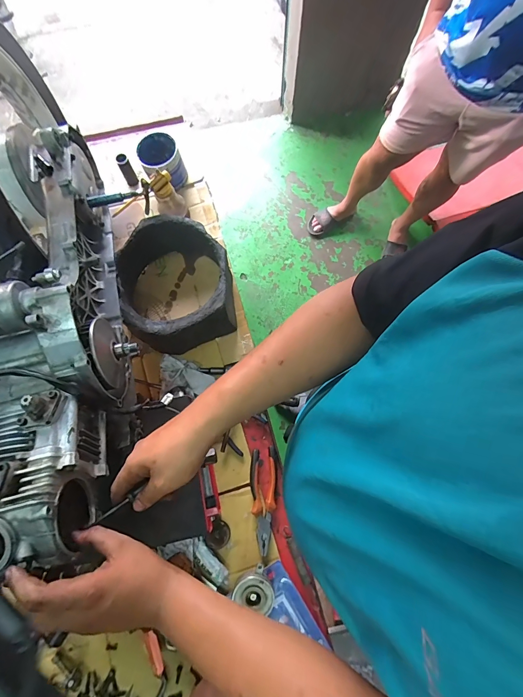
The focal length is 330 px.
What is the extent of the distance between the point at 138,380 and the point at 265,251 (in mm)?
1059

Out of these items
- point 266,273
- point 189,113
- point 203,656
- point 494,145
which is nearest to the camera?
point 203,656

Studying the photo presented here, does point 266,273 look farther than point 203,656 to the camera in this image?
Yes

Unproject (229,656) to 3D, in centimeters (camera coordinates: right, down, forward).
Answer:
(-3.0, 29.3, 31.5)

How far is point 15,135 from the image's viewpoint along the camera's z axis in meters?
0.534

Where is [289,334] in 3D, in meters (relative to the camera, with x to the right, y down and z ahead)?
(0.031, -0.016, 0.368)

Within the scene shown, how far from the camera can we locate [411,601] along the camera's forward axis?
0.205m

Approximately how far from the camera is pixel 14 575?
30.5 cm

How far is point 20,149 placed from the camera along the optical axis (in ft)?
1.792

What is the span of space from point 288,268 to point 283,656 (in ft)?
4.658

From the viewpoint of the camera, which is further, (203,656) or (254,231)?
(254,231)

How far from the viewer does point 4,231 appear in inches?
16.38

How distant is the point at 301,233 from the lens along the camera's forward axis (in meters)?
1.588

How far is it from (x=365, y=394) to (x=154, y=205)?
2.558 ft

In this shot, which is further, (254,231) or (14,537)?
(254,231)

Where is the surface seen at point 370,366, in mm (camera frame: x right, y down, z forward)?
(97, 16, 292)

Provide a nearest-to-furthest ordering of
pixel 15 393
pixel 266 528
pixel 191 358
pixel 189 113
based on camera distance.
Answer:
pixel 15 393, pixel 266 528, pixel 191 358, pixel 189 113

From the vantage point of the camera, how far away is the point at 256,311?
4.972ft

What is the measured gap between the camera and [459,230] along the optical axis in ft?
0.926

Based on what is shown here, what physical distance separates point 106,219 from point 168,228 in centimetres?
13.8

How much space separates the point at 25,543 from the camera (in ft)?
1.067

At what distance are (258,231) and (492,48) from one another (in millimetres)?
1023

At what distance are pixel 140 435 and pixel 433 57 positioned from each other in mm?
1117
